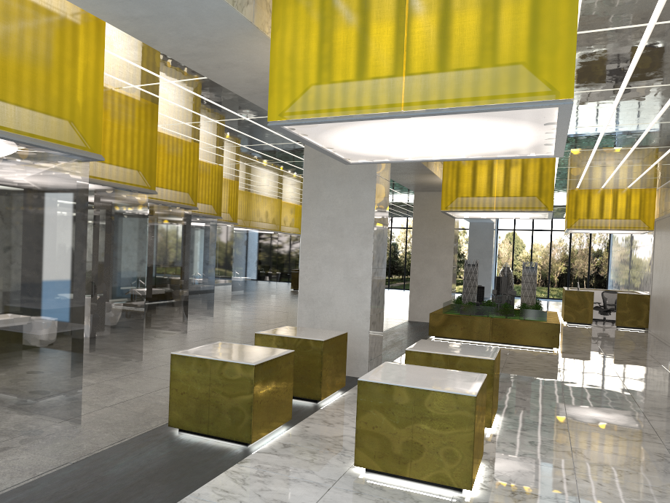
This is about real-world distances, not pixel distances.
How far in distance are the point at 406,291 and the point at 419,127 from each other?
44392 millimetres

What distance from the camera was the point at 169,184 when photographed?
17.3m

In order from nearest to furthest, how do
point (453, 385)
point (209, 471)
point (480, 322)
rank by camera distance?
point (209, 471) < point (453, 385) < point (480, 322)

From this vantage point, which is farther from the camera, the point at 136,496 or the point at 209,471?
the point at 209,471

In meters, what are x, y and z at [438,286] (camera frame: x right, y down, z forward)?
(4.04, 1.43, 27.29)

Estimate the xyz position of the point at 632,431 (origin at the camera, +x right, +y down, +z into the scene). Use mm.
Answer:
(4571, 2881, 11410)

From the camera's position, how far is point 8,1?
6.70 meters

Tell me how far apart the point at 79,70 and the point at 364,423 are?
5.89m

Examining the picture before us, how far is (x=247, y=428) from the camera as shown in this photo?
8.12 meters

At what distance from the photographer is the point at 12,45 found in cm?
678

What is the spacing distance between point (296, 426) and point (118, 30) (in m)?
6.58

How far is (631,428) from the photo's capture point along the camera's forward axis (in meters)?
11.6

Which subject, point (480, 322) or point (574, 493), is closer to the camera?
point (574, 493)

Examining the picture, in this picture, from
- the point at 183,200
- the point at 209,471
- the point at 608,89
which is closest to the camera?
the point at 209,471

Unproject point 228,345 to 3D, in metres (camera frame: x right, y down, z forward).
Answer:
(-1.63, 1.45, 9.56)

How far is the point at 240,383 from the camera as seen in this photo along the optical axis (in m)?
8.16

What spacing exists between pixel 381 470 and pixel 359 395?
893mm

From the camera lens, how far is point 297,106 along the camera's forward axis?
7366 mm

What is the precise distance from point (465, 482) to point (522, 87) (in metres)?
4.20

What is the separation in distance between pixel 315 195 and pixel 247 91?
158 inches

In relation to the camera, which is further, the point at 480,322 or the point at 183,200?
the point at 480,322

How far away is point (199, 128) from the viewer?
54.8 feet

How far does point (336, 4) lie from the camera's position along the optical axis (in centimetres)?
726
